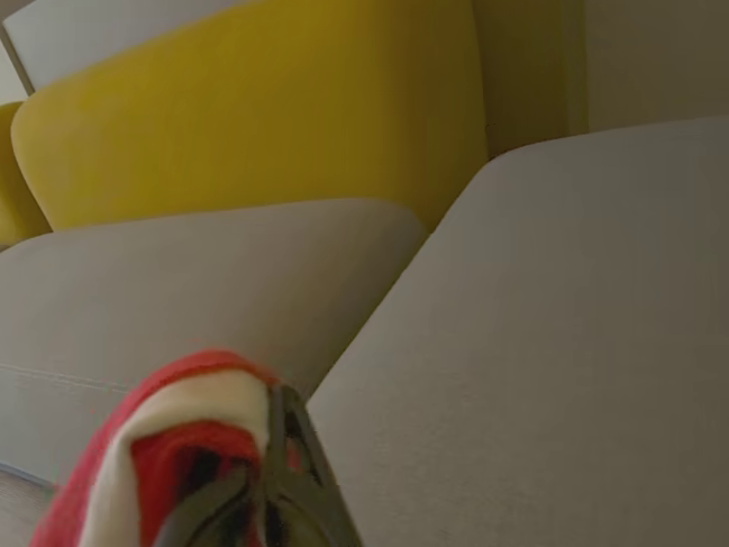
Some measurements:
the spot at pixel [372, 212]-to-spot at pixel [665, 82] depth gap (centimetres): 20.4
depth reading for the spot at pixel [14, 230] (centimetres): 140.0
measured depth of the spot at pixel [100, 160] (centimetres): 116.0
